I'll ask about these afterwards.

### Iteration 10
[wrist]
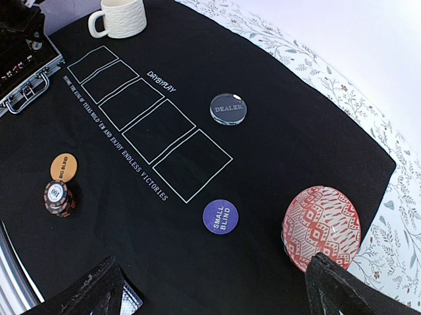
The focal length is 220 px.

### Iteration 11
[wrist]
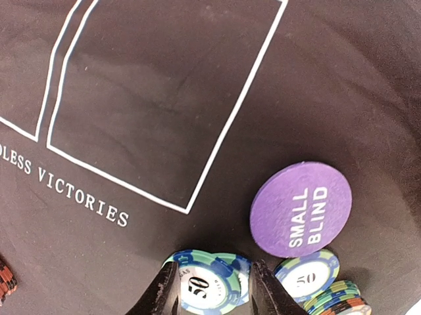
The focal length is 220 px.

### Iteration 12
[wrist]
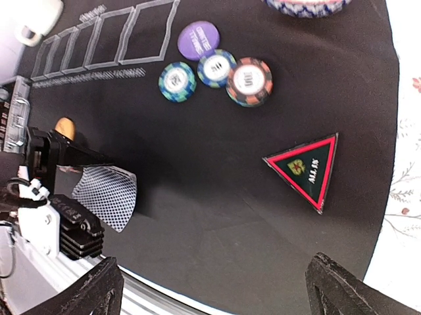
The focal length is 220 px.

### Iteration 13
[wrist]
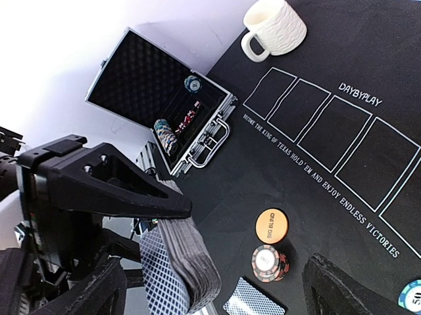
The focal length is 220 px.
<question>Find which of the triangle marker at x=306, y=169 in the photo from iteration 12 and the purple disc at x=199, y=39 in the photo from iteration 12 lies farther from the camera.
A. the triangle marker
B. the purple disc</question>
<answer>B. the purple disc</answer>
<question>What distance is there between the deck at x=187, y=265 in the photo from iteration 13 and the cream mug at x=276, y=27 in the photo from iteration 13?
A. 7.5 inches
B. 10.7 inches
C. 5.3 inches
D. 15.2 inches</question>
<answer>D. 15.2 inches</answer>
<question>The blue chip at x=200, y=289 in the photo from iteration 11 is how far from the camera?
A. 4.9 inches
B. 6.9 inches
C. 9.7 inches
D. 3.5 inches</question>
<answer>D. 3.5 inches</answer>
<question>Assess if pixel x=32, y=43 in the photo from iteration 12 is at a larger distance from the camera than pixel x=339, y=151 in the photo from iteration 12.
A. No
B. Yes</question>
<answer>B. Yes</answer>
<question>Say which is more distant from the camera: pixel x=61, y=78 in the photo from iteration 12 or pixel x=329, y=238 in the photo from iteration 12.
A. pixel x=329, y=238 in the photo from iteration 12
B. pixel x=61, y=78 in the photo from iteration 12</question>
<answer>B. pixel x=61, y=78 in the photo from iteration 12</answer>
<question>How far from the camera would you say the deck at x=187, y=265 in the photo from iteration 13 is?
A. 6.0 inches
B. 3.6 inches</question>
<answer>B. 3.6 inches</answer>
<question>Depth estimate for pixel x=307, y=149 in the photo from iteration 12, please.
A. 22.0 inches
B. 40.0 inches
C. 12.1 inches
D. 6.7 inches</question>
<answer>D. 6.7 inches</answer>
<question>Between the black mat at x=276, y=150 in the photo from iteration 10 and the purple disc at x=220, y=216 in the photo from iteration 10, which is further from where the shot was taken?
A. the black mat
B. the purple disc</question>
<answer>A. the black mat</answer>
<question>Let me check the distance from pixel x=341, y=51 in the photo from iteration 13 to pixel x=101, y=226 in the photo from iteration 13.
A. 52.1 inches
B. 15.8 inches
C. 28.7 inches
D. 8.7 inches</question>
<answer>B. 15.8 inches</answer>
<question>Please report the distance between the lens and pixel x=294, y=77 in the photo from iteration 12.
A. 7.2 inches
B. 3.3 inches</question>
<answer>A. 7.2 inches</answer>
